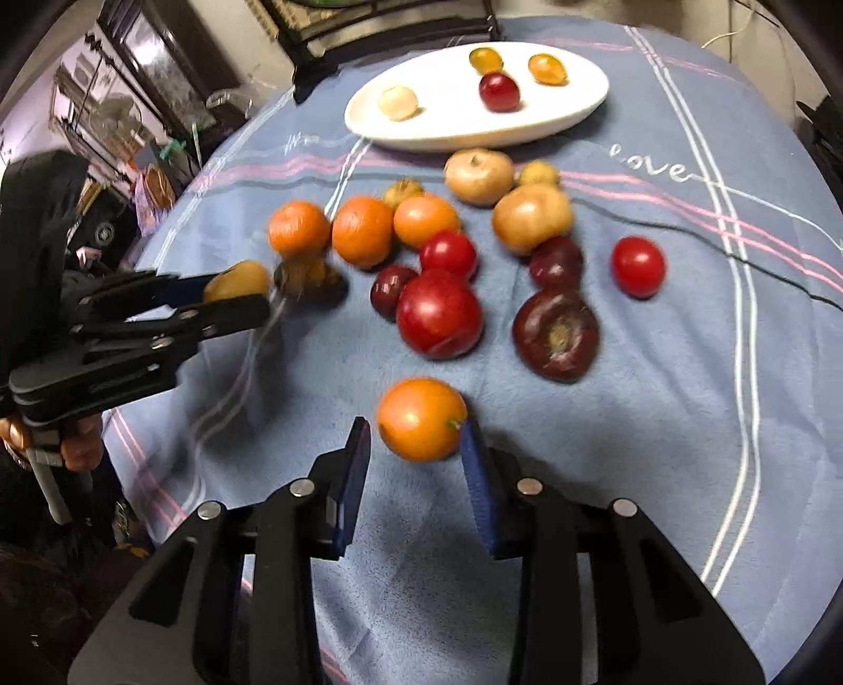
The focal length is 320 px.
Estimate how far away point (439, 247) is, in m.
0.16
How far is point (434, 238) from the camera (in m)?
0.17
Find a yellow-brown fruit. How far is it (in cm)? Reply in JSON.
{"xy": [237, 282], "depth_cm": 15.1}
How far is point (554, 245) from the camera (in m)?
0.14
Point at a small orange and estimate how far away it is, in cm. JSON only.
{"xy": [422, 419], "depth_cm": 12.1}
